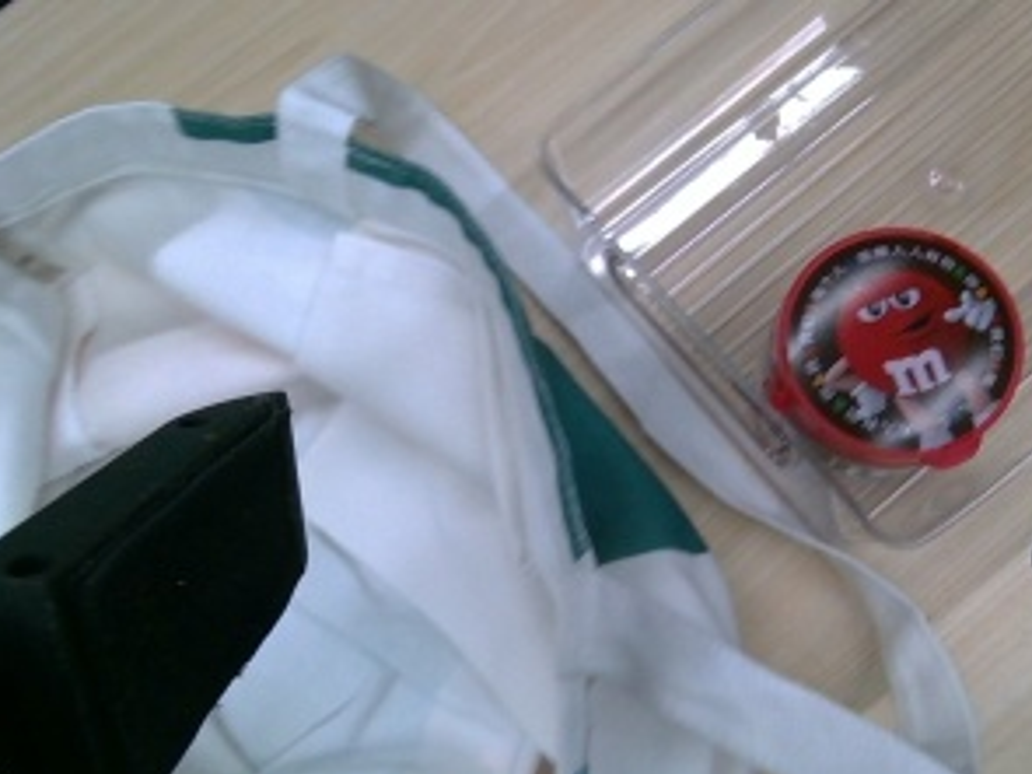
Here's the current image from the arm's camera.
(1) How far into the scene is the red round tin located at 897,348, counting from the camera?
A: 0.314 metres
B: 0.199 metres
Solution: B
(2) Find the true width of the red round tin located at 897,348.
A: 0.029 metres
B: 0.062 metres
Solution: B
